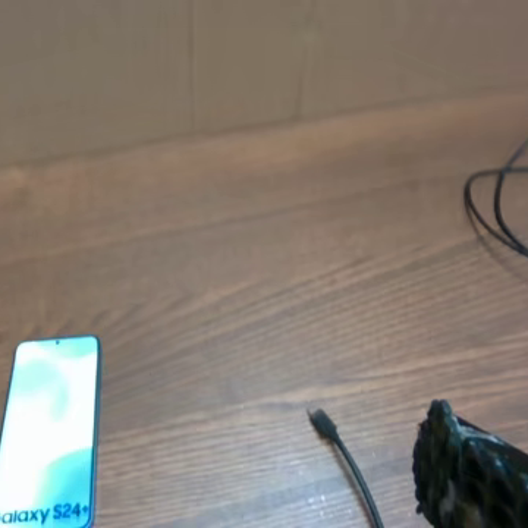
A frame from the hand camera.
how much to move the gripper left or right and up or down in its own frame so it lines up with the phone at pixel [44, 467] Left 4.5 in, down 8.6 in
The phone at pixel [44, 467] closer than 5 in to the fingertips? No
